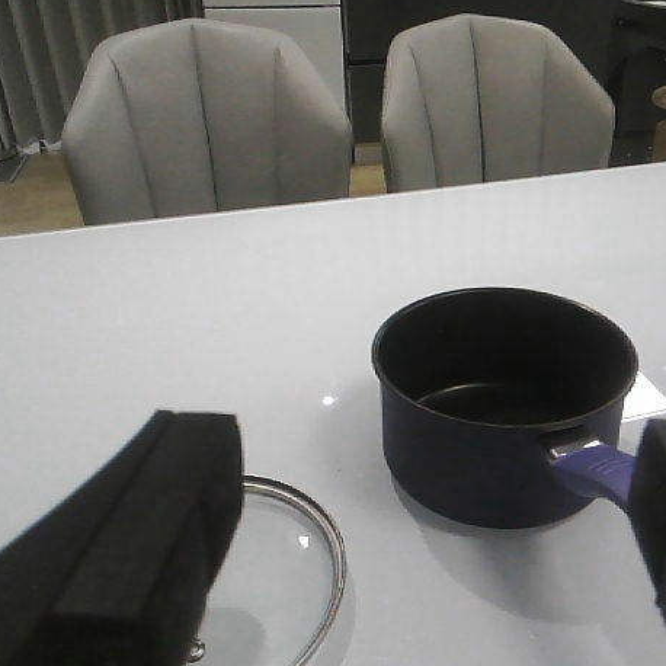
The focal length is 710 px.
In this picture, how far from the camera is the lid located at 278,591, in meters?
That's 0.402 m.
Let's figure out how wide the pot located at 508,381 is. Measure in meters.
About 0.143 m across.
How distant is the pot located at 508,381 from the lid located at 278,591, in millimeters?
Around 229 mm, point to point.
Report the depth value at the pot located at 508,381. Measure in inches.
Roughly 21.7 in.
